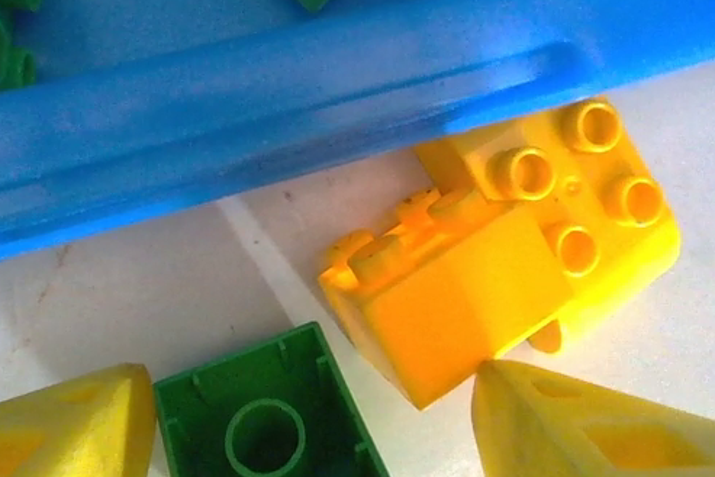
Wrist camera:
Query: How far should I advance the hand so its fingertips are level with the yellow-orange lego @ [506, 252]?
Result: about 0.5 inches
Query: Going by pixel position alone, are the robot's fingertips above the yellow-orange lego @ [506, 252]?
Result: no
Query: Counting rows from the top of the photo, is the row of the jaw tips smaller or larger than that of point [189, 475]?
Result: smaller
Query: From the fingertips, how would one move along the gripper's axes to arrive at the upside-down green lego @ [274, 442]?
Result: left: 0.3 inches; down: 0.4 inches; back: 0.1 inches
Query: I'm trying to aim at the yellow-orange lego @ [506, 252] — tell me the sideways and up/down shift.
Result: right: 1.3 inches; up: 0.7 inches
